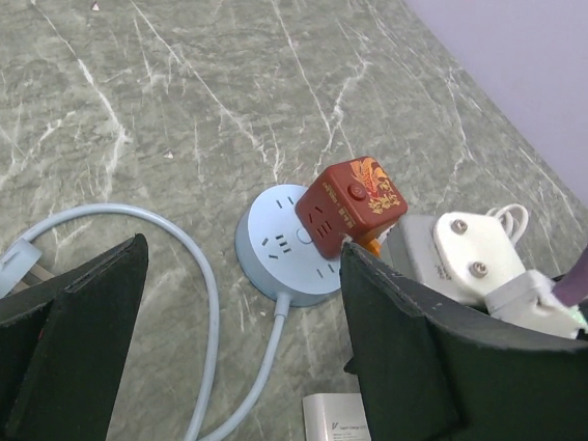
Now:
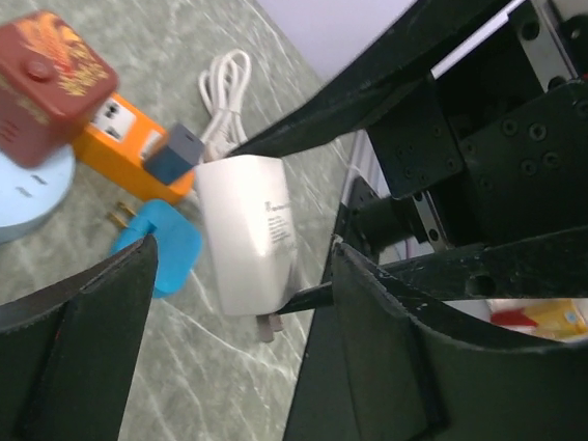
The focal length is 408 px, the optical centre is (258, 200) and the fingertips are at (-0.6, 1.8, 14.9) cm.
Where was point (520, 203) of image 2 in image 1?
out of view
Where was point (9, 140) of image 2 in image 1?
[322, 236]
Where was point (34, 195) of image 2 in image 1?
[324, 278]
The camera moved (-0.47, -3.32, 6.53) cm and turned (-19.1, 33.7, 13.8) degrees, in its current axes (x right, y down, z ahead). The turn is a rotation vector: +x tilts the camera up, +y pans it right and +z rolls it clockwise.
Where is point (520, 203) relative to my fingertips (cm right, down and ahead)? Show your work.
Same point in image 1: out of view, so can't triangulate
Estimated depth ≈ 14.0 cm
Right of the camera = (x − centre x) × depth ÷ focal length = (520 − 258) × 14.0 ÷ 408 = 9.0 cm
Down from the camera = (y − centre y) × depth ÷ focal length = (203 − 200) × 14.0 ÷ 408 = 0.1 cm
From the fingertips = (right, down, depth) − fingertips = (9.0, 0.1, 14.0) − (-0.6, 1.8, 14.9) = (9.6, -1.7, -0.9) cm
Between the fingers? no
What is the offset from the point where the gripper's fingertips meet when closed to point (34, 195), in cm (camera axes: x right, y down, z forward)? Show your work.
Same point in image 1: (324, 278)
Lens distortion: small
With the camera's turn undone = (324, 278) rotated by (19.1, -33.7, -13.8) degrees = (73, 151)
Parallax in y = 151 − 195 = -44 px
Pixels from centre = 151 − 200 = -49 px
Depth = (focal length × move down − pixels from centre × move ahead) ÷ parallax = (408 × (-3.32) − (-49) × 6.53) ÷ (-44) = (-1354.56 − (-319.97)) ÷ (-44) = -1034.59 ÷ (-44) = 23.5 cm
Right of the camera ≈ -13.1 cm
Down from the camera ≈ -0.3 cm
From the fingertips = (right, down, depth) − fingertips = (-13.1, -0.3, 23.5) − (-0.6, 1.8, 14.9) = (-12.5, -2.1, 8.6) cm
Between the fingers? no
